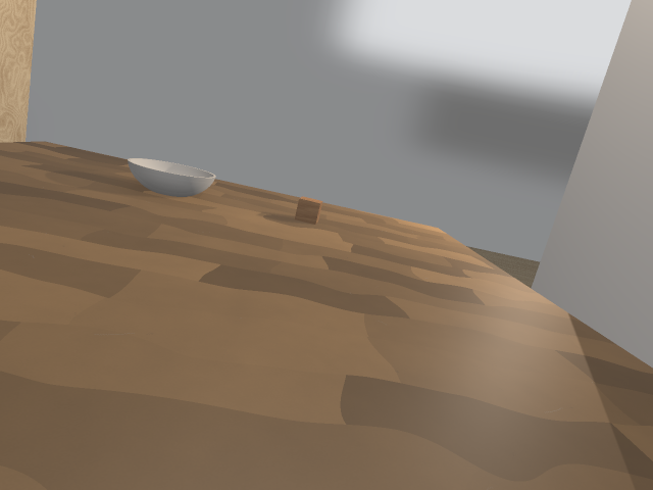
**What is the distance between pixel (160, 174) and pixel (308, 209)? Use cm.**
Approx. 19.4 cm

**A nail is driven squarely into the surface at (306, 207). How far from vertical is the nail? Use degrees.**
Approx. 90 deg

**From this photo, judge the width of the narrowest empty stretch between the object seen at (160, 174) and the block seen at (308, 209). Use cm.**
Approx. 11.5 cm

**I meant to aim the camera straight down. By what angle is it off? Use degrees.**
Approx. 77 deg

